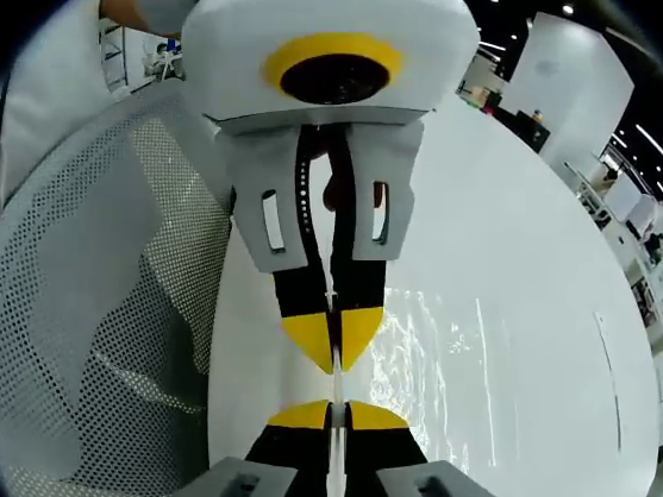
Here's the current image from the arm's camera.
The range from the camera to the bag at column 429, row 356 is 18.4 cm.
The camera is separated from pixel column 512, row 266 by 27.6 cm.
From the viewpoint of this photo, pixel column 464, row 282 is 24.2 cm away.
The depth of pixel column 413, row 112 is 7.4 cm.
Measured in 3D, the distance from pixel column 443, row 124 to the bag at column 429, row 356 is 68.3 cm.
Pixel column 413, row 112 and pixel column 512, row 266 are 30.3 cm apart.
Comparing pixel column 443, row 124 and pixel column 280, row 426, the more distant object is pixel column 443, row 124.
